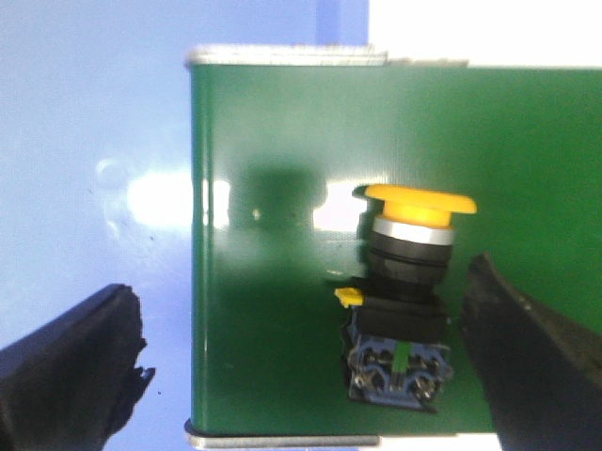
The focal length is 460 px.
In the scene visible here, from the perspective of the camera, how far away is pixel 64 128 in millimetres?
242

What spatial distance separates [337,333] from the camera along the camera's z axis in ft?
0.592

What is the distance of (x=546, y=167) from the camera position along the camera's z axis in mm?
180

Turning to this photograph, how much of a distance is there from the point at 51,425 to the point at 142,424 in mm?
201

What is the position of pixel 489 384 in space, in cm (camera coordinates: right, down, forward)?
(4.0, 3.8, 10.0)

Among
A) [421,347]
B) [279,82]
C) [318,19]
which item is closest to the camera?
[421,347]

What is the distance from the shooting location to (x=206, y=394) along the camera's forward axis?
181mm

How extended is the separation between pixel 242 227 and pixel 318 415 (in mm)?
79

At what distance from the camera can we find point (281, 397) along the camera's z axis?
181mm

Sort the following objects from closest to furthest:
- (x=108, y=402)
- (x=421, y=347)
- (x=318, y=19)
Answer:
1. (x=108, y=402)
2. (x=421, y=347)
3. (x=318, y=19)

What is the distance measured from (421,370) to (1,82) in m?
0.243

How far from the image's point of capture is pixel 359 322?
0.510 feet

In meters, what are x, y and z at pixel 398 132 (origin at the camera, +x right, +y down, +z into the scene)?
(0.037, -0.028, 0.179)

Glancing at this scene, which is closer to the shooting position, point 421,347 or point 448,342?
point 421,347

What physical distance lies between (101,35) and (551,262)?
0.235 m

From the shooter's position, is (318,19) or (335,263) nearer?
(335,263)

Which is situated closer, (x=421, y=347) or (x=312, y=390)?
(x=421, y=347)

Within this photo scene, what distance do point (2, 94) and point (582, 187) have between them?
273 mm

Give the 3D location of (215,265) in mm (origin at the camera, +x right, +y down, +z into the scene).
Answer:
(-33, 23, 179)

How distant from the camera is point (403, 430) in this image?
0.183m

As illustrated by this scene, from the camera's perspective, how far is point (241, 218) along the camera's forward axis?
0.585ft

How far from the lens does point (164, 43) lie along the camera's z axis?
0.787 feet

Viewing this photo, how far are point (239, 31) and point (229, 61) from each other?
71mm
